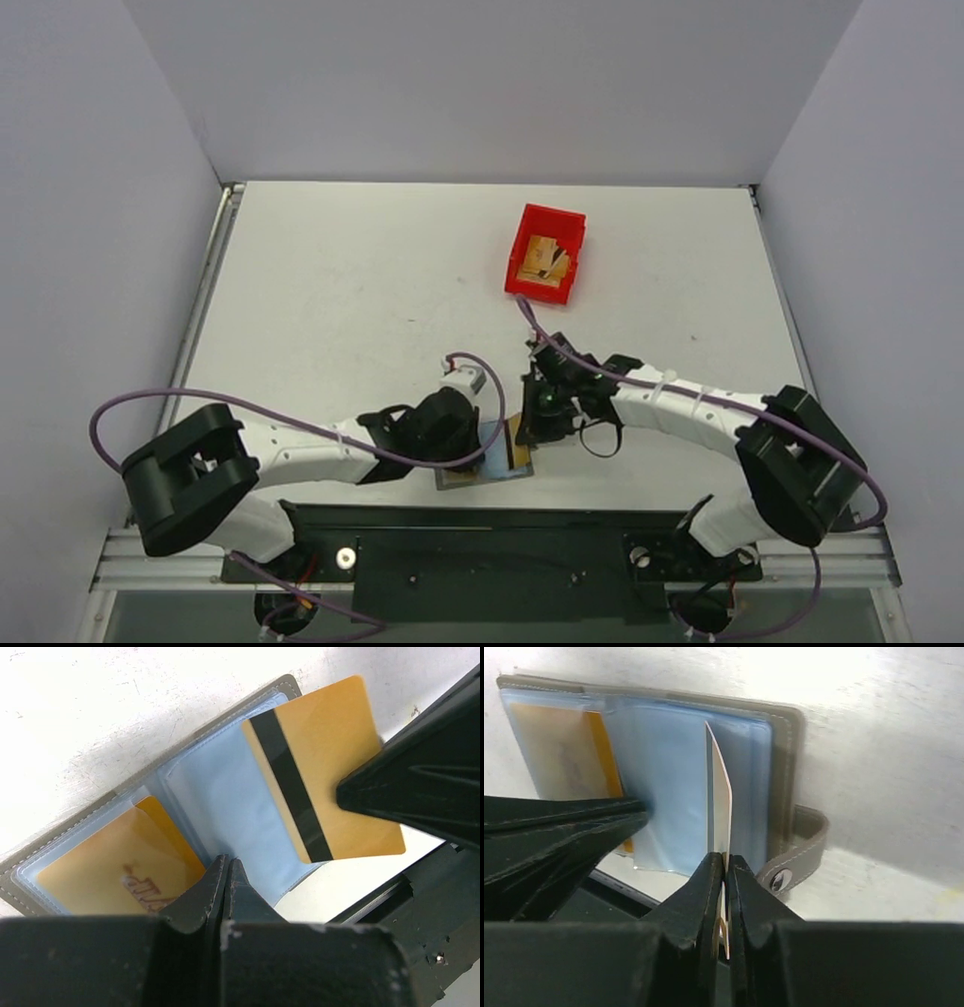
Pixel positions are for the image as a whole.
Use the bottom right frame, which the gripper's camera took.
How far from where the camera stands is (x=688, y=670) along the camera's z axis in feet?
0.474

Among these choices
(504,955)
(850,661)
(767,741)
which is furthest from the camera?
(767,741)

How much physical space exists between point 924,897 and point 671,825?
0.396ft

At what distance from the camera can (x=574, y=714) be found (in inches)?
6.63

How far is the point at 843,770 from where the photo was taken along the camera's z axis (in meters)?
0.138

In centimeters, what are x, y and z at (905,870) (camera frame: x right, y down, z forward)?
(7.4, 1.8, 14.9)

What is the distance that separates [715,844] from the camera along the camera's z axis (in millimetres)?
175

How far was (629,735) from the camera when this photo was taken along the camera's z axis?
0.166 meters

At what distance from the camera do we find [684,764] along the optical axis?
6.40 inches

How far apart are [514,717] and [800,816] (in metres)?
0.150

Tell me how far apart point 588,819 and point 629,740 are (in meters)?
0.040

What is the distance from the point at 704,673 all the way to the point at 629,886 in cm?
16.5

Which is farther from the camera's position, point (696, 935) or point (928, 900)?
point (928, 900)

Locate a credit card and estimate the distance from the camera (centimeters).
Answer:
(720, 787), 15.3 centimeters

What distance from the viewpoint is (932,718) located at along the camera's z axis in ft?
0.375

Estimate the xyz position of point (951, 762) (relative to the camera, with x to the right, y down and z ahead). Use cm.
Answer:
(7.5, -2.1, 11.9)

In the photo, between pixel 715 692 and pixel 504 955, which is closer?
pixel 504 955

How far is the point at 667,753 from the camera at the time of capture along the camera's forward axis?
16.3 centimetres
